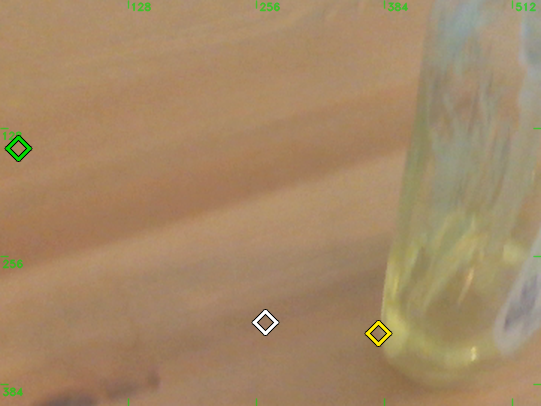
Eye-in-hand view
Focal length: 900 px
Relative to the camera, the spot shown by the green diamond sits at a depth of 30.0 cm.
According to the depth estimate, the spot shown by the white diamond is 24.8 cm from the camera.
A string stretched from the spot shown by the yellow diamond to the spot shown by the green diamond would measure 13.6 cm.
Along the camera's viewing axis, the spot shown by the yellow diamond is 24.5 cm out.
